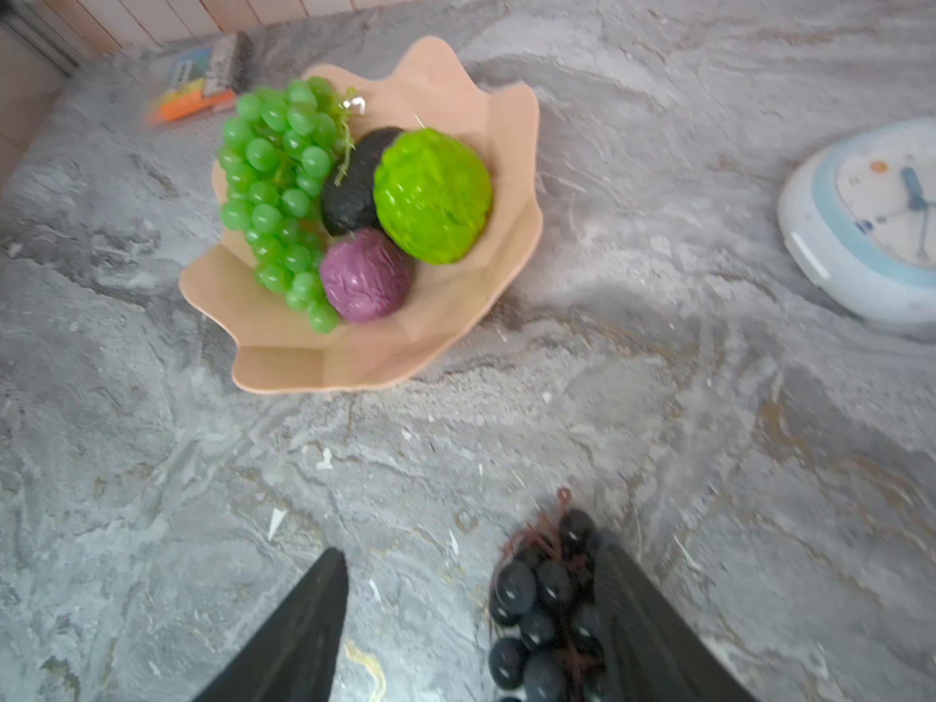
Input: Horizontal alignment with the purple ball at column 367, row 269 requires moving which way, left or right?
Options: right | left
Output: left
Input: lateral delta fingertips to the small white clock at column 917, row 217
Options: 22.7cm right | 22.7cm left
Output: 22.7cm right
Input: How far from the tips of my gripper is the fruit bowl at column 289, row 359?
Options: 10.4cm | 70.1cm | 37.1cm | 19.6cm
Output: 19.6cm
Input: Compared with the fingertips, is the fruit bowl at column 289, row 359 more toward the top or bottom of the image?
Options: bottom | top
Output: top
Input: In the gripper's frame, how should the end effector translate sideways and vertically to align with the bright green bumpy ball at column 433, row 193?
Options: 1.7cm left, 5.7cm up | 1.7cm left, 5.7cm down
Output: 1.7cm left, 5.7cm up
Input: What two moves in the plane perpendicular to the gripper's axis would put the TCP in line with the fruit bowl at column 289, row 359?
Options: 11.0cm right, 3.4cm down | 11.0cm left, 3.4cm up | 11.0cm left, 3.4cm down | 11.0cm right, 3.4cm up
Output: 11.0cm left, 3.4cm down
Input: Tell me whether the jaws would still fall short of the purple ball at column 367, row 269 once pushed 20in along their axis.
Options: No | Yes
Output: No
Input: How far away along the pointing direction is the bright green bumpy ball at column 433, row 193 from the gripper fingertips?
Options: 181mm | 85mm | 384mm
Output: 181mm
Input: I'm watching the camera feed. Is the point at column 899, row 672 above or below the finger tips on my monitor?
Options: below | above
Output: below
